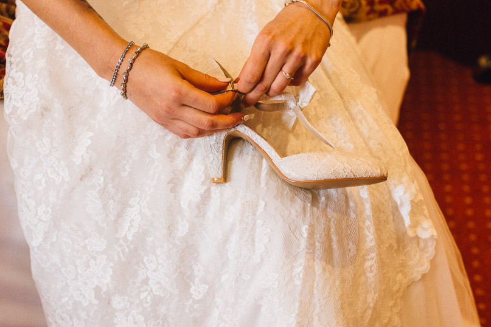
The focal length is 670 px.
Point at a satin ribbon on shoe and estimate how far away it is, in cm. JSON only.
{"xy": [290, 104], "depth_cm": 74.1}
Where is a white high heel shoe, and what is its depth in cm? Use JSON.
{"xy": [295, 163], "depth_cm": 67.7}
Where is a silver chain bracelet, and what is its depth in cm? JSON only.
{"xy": [128, 68], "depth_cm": 71.1}
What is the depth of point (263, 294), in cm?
68.3
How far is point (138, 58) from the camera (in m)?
0.713
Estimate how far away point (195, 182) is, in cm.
71.0
